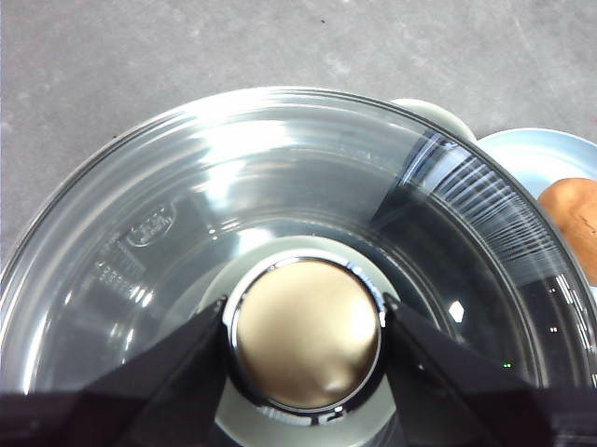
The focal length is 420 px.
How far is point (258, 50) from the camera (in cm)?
40.3
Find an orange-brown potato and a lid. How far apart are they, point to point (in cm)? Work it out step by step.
Orange-brown potato: at (569, 200), depth ≈ 30.6 cm
Lid: at (241, 177), depth ≈ 20.3 cm
Gap in the image plane ≈ 22.0 cm
Depth gap = 30.6 − 20.3 = 10.3 cm
Total distance = √(gap in the image plane² + depth gap²) = √(22.0² + 10.3²) = 24.3 cm
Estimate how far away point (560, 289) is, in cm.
18.3
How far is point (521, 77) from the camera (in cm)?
41.1
